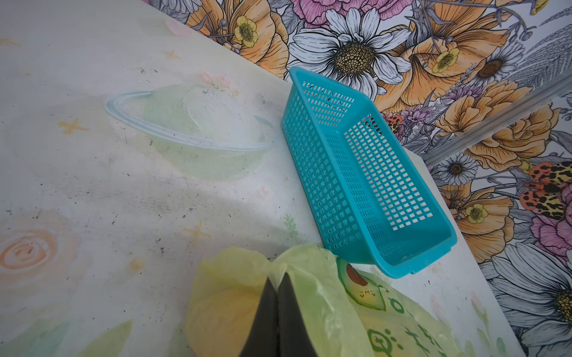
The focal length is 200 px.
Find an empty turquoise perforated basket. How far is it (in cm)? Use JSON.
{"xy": [309, 155], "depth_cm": 34.1}
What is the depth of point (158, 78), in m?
0.337
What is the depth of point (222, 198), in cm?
28.6
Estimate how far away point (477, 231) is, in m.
0.673
